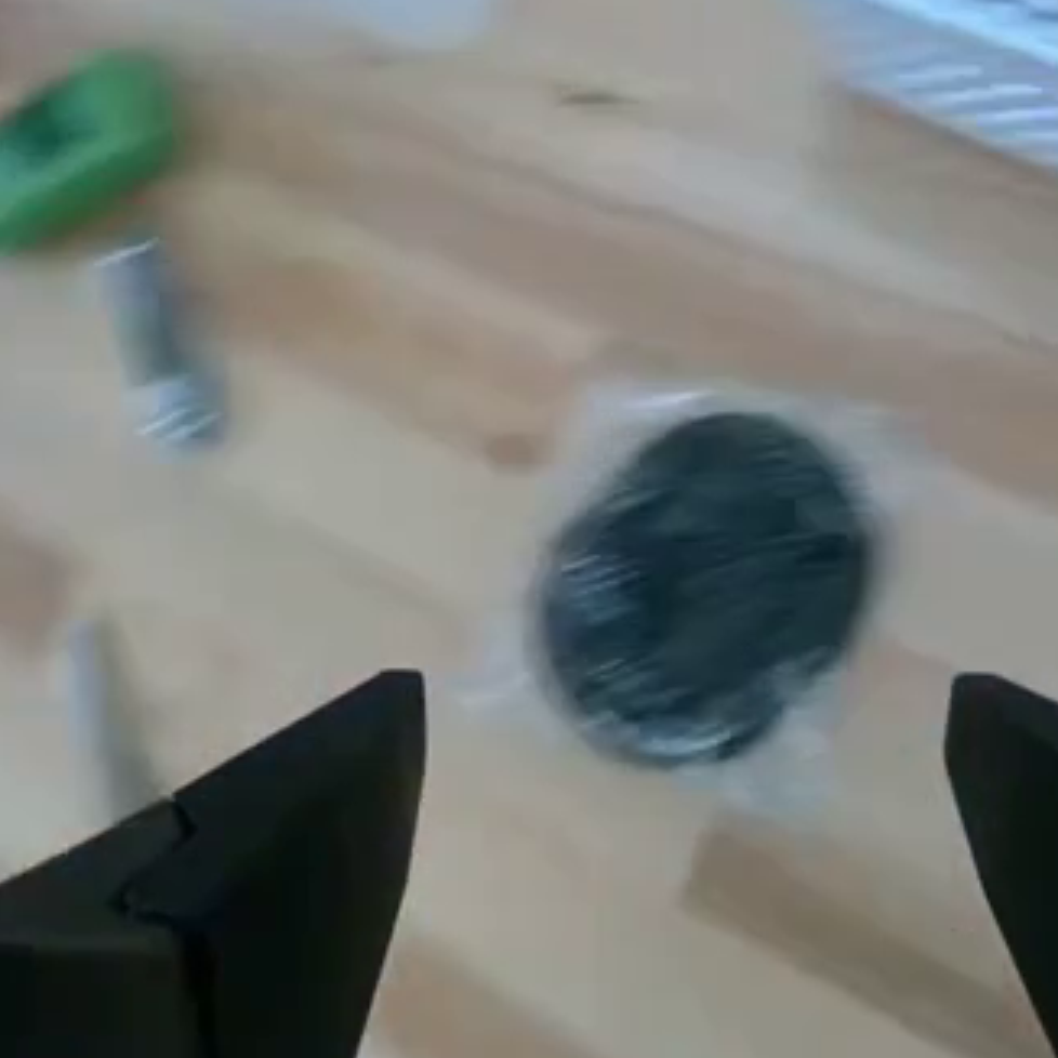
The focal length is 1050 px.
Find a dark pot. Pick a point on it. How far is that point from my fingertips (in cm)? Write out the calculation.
Where the fingertips would meet: at (687, 714), depth ~ 10.9 cm
Dark pot: at (705, 582), depth ~ 27.5 cm
Ahead = object depth - fingertip depth = 27.5 - 10.9 = 16.6 cm
Right of the fingertips ~ 2.1 cm
Down from the fingertips ~ -0.6 cm
Distance = sqrt(ahead**2 + right**2 + down**2) = sqrt(16.6**2 + 2.1**2 + (-0.6)**2) = 16.7 cm
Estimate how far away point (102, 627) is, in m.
0.35
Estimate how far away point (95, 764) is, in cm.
35.5
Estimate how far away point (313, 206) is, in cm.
32.2
